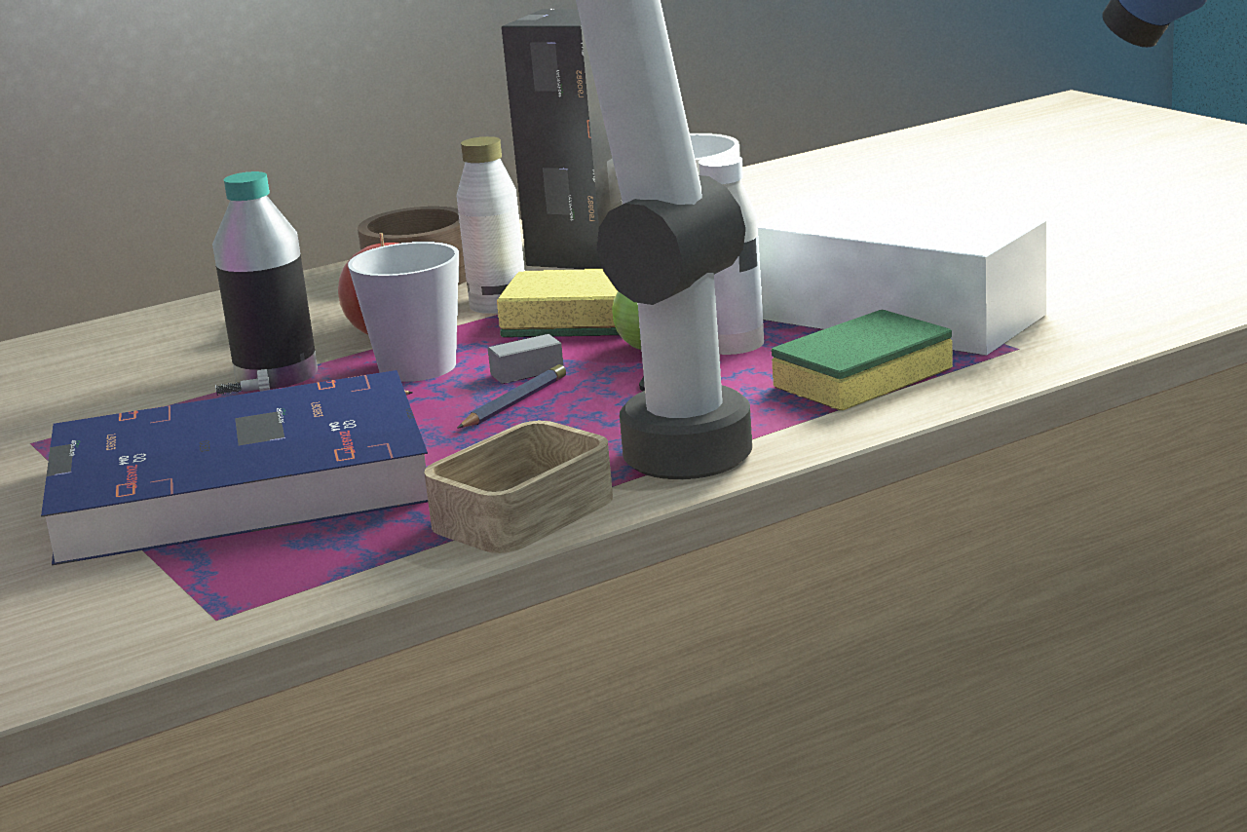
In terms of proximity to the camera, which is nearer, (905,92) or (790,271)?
(790,271)

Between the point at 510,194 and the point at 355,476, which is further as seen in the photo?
the point at 510,194

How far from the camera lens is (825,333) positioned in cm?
128.1

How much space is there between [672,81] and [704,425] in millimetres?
204

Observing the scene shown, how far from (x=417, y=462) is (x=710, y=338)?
19.1 centimetres

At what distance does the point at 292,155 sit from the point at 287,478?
290.0cm

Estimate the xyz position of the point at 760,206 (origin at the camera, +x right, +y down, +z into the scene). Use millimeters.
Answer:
(123, -188, 1695)

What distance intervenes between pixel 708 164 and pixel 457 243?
304 mm

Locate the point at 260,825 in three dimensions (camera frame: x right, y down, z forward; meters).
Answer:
(-0.456, 0.515, 2.378)

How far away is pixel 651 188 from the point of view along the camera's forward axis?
43.10 inches

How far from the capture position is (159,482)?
1.12 metres

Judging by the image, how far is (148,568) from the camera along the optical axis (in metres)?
1.09

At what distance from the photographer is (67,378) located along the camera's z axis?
141.1 centimetres

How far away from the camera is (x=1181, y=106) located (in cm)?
458.7

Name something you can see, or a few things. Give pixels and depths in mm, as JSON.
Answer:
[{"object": "box", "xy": [557, 140], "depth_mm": 1525}, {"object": "bottle", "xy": [487, 223], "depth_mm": 1444}]

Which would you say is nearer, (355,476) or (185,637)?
(185,637)

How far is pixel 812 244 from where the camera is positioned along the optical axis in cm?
135.3

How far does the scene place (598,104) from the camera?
59.81 inches
